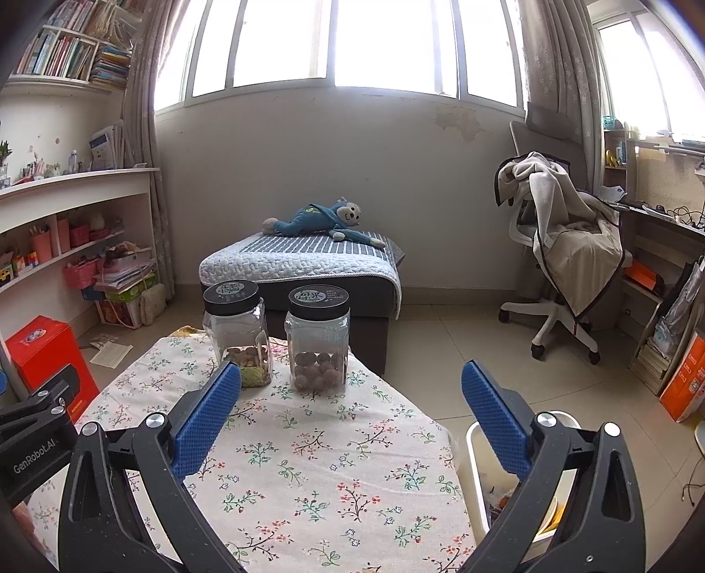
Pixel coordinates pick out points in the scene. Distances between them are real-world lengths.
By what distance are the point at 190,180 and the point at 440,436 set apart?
4.676ft

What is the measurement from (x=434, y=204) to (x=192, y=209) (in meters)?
1.191

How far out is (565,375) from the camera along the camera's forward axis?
769mm

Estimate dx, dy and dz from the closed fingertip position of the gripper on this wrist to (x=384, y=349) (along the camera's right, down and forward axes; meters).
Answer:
(0.087, 0.133, 0.615)

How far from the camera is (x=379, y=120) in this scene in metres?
1.049

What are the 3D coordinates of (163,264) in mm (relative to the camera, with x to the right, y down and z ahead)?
(-982, -123, 1162)

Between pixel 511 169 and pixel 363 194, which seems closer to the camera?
pixel 511 169

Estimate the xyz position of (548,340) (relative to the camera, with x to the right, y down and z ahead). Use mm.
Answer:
(903, 238, 1006)

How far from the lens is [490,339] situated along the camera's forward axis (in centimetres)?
104.4

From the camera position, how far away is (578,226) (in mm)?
782

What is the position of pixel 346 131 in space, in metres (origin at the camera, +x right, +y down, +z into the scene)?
(-0.030, -0.695, 1.066)

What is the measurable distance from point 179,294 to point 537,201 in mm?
1711

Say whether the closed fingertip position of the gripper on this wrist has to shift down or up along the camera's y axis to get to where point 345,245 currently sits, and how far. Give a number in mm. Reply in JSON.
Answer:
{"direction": "up", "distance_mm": 168}

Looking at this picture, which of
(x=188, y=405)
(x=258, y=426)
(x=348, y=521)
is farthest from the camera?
(x=258, y=426)

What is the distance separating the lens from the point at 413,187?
3.820 ft

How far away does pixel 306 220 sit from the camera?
3.093 ft

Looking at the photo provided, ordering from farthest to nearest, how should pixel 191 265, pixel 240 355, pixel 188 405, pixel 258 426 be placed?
pixel 191 265
pixel 240 355
pixel 258 426
pixel 188 405

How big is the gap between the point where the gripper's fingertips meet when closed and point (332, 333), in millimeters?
256

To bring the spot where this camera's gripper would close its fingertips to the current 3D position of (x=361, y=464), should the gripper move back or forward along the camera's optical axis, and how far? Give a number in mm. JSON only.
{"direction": "forward", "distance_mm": 165}

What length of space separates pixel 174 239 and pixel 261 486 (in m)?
1.369

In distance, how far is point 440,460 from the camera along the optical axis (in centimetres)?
29.3

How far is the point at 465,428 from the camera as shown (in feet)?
2.074

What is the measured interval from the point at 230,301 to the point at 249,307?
0.030 meters

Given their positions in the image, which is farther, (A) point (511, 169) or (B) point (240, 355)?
(A) point (511, 169)

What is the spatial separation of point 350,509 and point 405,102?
53.93 inches

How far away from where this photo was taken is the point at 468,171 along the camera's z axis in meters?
1.132

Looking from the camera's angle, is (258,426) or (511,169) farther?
(511,169)
